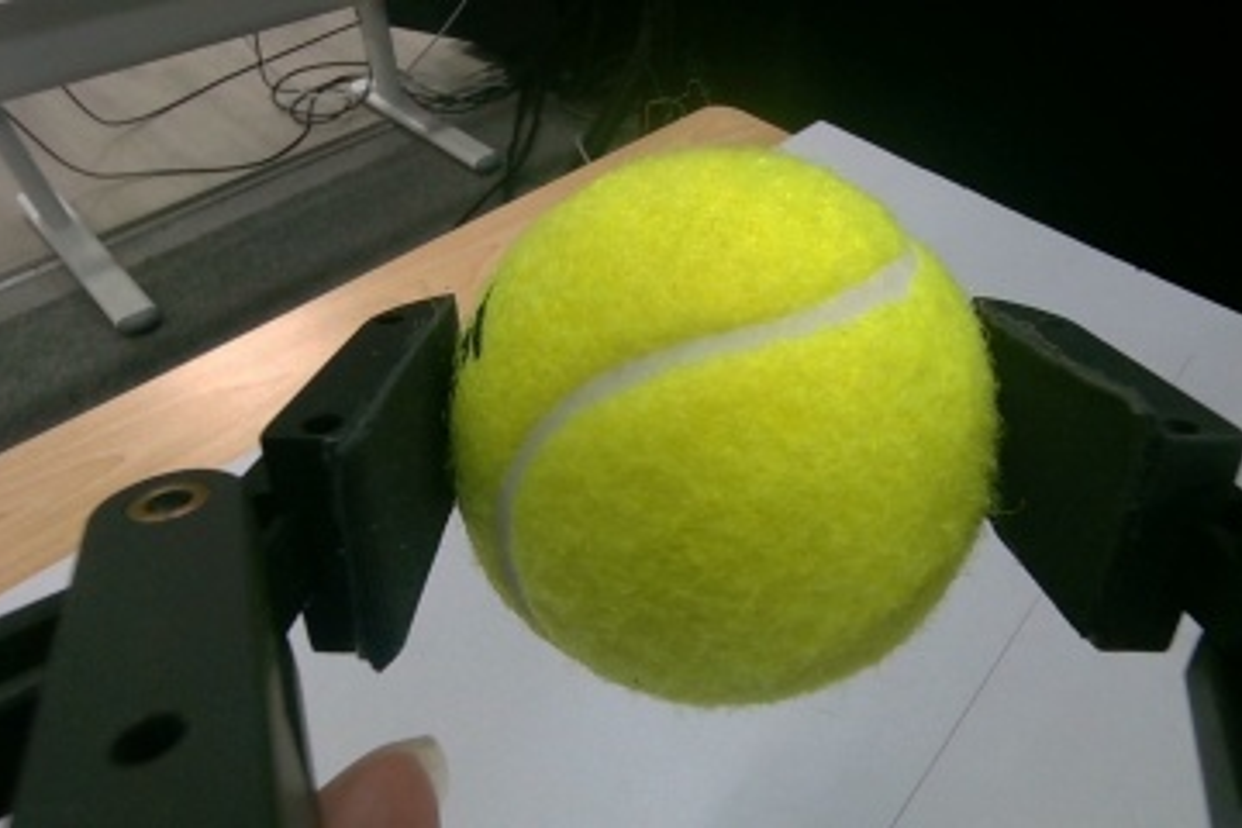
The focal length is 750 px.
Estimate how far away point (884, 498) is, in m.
0.080
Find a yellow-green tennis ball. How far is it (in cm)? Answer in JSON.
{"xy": [726, 422], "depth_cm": 7.7}
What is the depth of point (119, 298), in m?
1.365
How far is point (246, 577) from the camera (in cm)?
6.4
